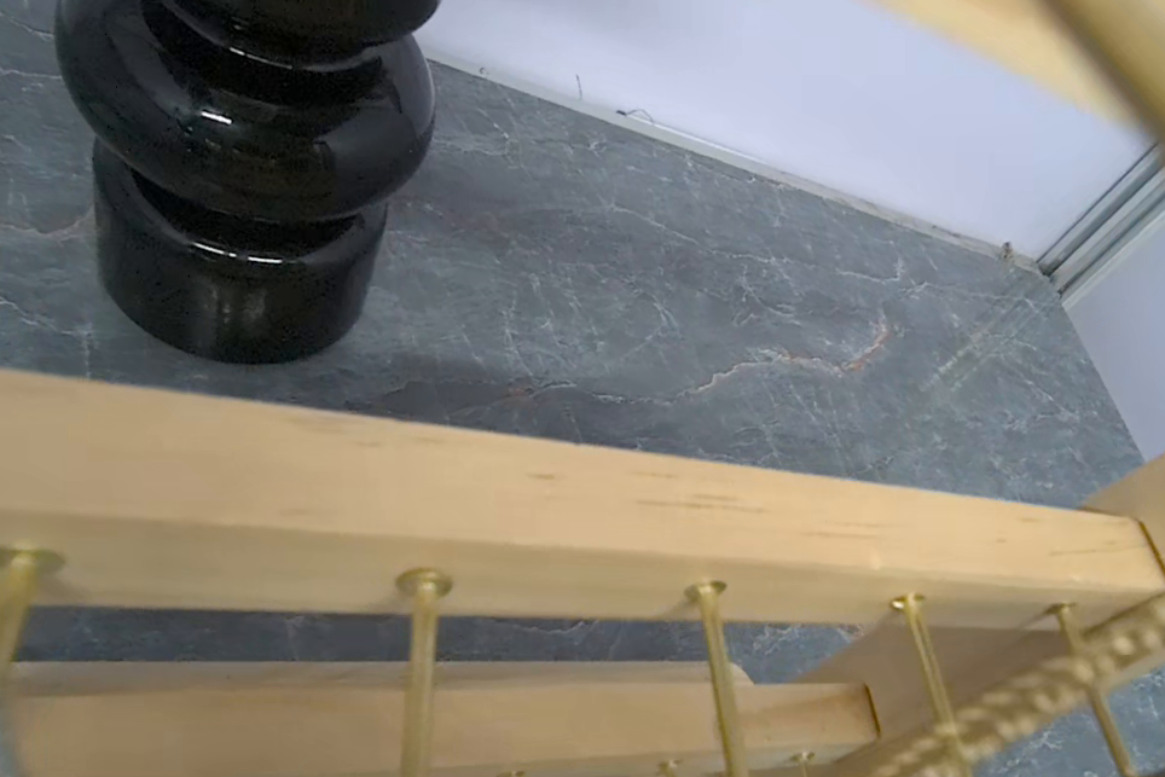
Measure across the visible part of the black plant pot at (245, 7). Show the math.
Physical size ≈ 9.4 cm
Opposite edges: (58, 13), (413, 39)
Size in pixels = √((413 - 58)² + (39 - 13)²) = 356 px
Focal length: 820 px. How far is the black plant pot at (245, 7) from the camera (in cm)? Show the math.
Distance = focal length · physical size / size in pixels = 820 · 9.4 / 356 = 21.7 cm
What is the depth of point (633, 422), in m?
0.37
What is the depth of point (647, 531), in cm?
10.8
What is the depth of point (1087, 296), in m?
0.71
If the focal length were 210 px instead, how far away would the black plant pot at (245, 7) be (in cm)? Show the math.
Distance = focal length · physical size / size in pixels = 210 · 9.4 / 356 = 5.5 cm
